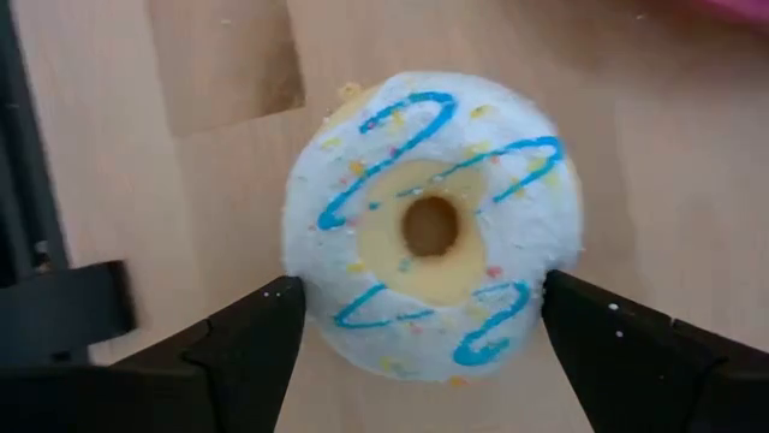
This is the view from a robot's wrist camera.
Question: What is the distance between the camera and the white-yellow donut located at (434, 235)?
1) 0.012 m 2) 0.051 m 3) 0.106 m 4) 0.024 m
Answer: 3) 0.106 m

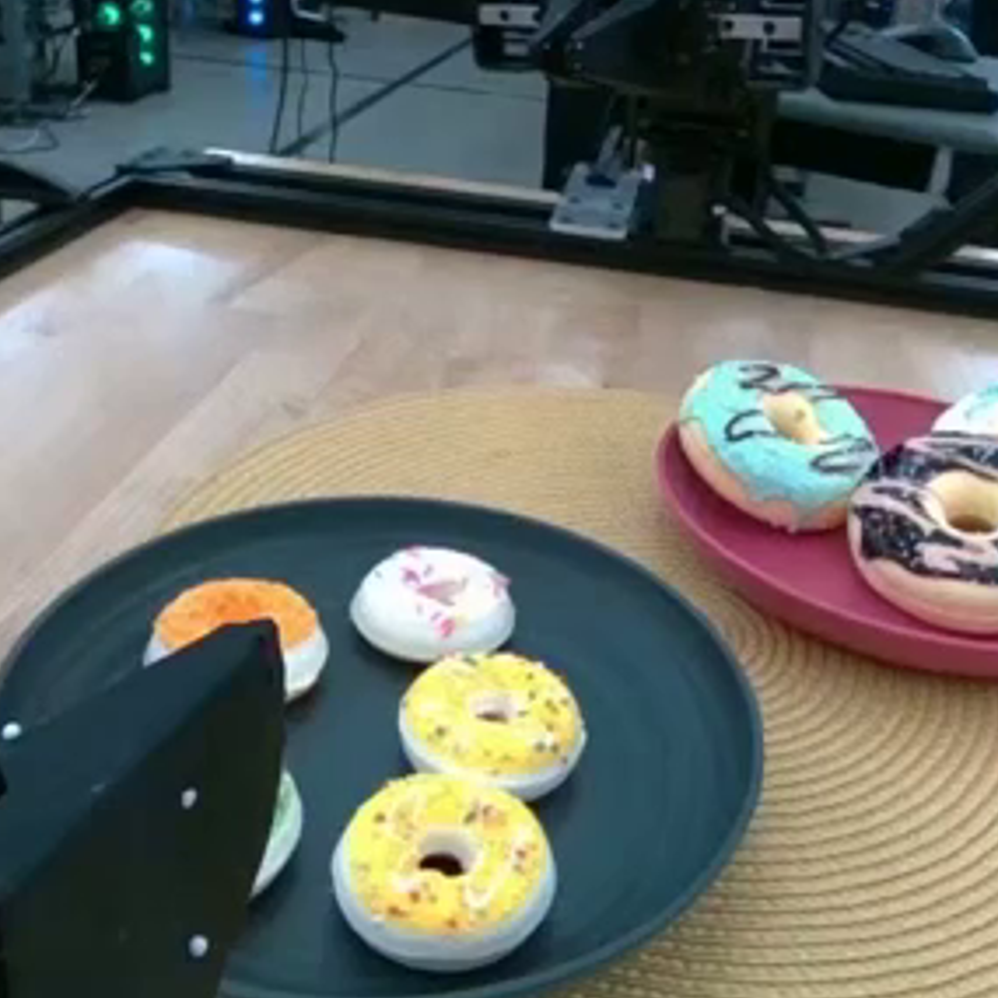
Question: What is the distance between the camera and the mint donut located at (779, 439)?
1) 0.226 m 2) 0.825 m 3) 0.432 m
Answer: 3) 0.432 m

